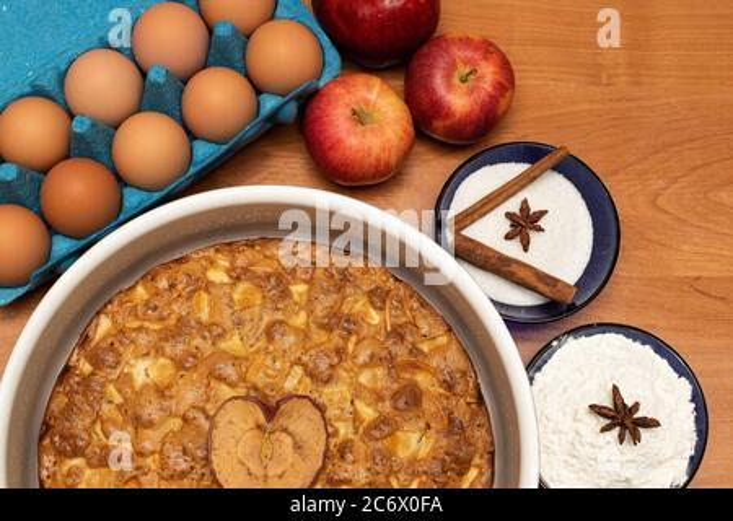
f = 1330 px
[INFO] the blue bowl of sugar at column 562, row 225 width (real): 0.124m
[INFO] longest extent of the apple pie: 0.244m
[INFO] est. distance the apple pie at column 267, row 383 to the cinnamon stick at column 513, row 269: 0.194m
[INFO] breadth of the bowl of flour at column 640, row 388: 0.126m
